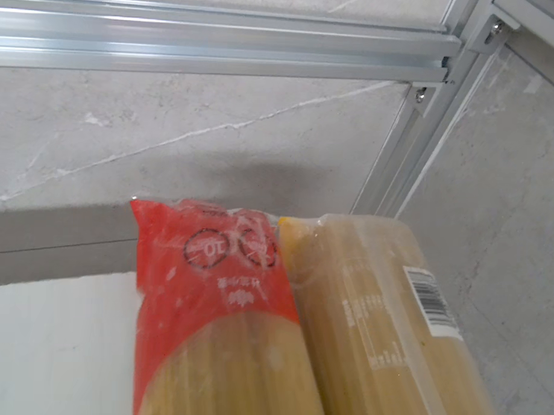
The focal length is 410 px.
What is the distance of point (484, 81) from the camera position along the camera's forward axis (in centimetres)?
34.5

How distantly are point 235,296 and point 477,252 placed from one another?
26.9cm

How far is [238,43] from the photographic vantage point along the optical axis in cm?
27.8

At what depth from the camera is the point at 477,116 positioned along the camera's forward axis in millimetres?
352

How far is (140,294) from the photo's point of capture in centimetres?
18.7

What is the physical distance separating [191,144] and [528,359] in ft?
1.030

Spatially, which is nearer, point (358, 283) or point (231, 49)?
point (358, 283)

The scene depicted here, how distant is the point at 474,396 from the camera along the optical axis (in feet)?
0.566

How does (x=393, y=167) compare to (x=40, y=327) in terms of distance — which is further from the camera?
(x=393, y=167)

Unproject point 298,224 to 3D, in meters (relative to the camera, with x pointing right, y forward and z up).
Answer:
(0.011, 0.228, -0.010)

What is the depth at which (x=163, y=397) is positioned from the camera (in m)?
0.144

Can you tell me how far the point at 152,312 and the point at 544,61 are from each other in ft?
0.994

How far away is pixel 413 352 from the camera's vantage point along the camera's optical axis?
0.577 ft

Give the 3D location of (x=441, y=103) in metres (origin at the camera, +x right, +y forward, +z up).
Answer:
(0.137, 0.358, 0.079)

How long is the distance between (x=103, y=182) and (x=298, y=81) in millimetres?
175

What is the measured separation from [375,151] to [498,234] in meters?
0.134

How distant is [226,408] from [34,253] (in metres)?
0.296

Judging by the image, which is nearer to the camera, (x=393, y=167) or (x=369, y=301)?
(x=369, y=301)

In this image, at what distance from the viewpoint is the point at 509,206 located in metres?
0.327

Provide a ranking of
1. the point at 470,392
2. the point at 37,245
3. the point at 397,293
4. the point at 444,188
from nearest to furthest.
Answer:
the point at 470,392, the point at 397,293, the point at 37,245, the point at 444,188

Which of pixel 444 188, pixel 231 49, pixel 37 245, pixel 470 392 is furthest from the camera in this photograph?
pixel 444 188

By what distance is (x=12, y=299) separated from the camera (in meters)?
0.188

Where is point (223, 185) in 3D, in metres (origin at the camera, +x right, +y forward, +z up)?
(-0.051, 0.378, 0.017)
